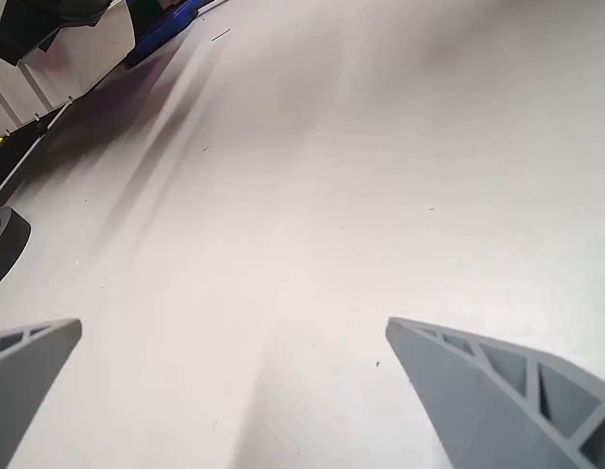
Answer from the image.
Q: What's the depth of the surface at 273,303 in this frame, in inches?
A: The depth is 8.3 in.
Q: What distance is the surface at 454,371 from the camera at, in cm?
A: 9.3 cm from the camera.
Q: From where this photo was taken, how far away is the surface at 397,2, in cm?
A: 34.7 cm from the camera.
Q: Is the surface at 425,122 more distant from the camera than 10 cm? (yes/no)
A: yes
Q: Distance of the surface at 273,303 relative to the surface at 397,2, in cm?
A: Best guess: 26.3 cm.
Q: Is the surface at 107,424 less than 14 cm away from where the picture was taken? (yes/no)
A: no
